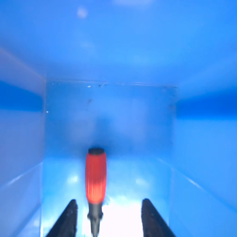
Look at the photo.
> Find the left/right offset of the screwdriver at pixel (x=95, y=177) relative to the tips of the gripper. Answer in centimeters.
1.2 cm left.
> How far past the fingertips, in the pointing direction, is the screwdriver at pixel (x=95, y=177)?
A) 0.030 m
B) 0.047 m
A
